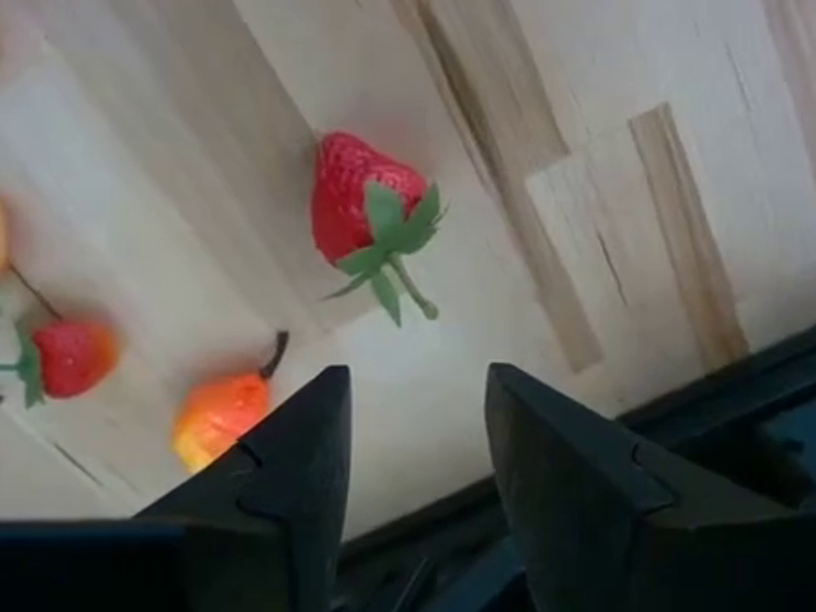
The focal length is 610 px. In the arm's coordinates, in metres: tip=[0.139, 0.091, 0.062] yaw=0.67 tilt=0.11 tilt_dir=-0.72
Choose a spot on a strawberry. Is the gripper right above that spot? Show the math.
Strawberry: pixel (368, 201)
Spot straight below the gripper: (404, 243)
Gap right in the image ≈ -0.010 m
Gap up in the image ≈ 0.022 m
Image right, in the arm's axes = (cos(yaw), sin(yaw)) = (cos(0.67), sin(0.67)) = (0.784, 0.621)
Image up, in the arm's axes = (-sin(yaw), cos(yaw)) = (-0.621, 0.784)
Move = gap right × image right + gap up × image up = -0.010 × (0.784, 0.621) + 0.022 × (-0.621, 0.784) = (-0.022, 0.011) m
Target = tip + move = (0.139, 0.091) + (-0.022, 0.011) = (0.117, 0.102) m
Length of the move = √((-0.022)² + 0.011²) = 0.025 m
Lined up (within 0.02 m)? 0.025 ≥ 0.02, so no
